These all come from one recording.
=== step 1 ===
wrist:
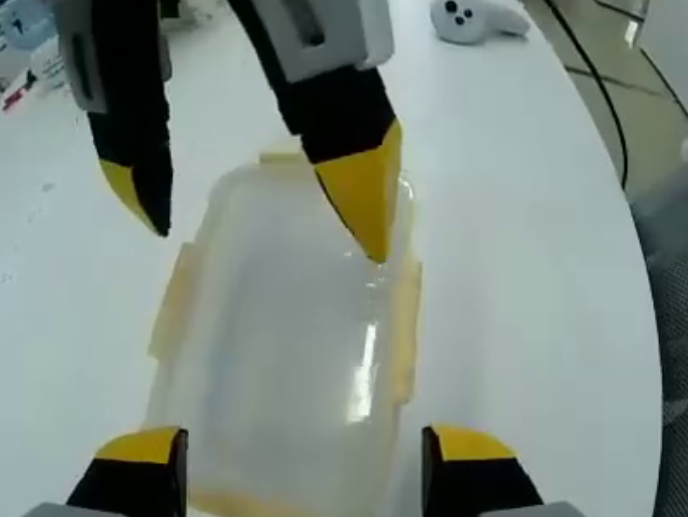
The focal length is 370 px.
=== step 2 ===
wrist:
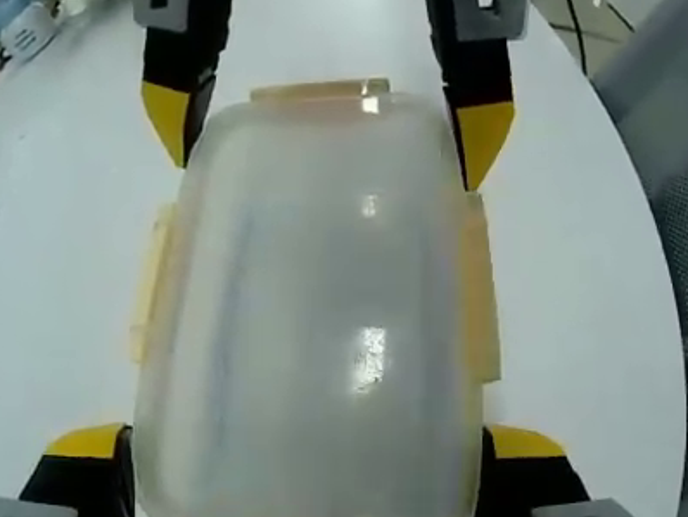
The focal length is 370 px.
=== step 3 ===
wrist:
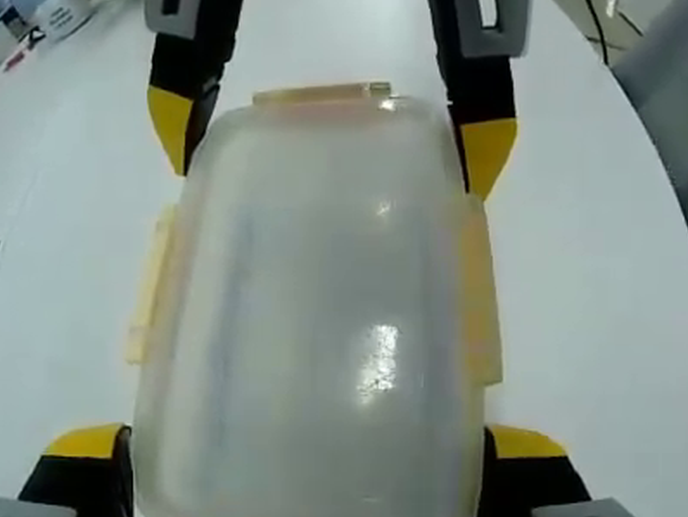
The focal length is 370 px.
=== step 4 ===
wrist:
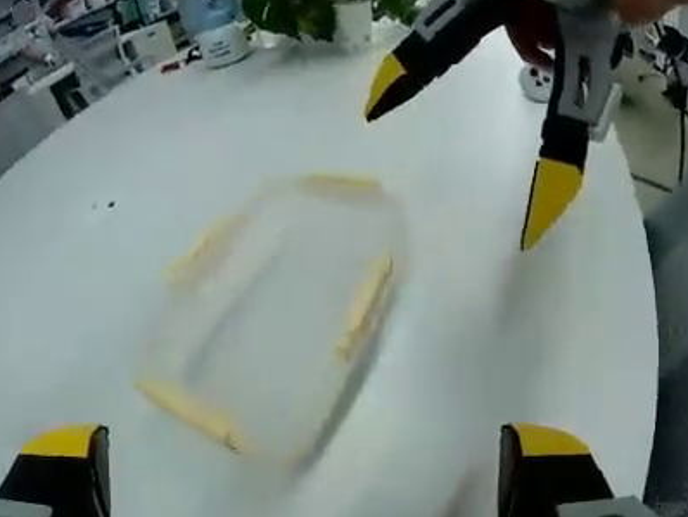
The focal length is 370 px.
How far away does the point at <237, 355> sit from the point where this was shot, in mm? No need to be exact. Approximately 242 mm.
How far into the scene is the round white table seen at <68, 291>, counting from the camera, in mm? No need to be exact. Approximately 301 mm.
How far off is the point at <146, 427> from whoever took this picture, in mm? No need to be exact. Approximately 205 mm.
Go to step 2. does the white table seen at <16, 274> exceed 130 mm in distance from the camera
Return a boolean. True
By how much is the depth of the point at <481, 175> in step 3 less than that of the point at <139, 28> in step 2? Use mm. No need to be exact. 225 mm.
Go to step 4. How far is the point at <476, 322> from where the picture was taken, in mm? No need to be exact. Approximately 242 mm.
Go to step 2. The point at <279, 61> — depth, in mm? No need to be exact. Approximately 272 mm.
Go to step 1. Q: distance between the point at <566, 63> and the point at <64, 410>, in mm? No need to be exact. Approximately 2379 mm.
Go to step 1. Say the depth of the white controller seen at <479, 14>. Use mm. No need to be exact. Approximately 335 mm.
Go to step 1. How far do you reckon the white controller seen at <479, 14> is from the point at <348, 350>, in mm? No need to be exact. Approximately 392 mm.
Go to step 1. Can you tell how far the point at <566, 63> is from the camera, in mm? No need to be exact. Approximately 1584 mm.
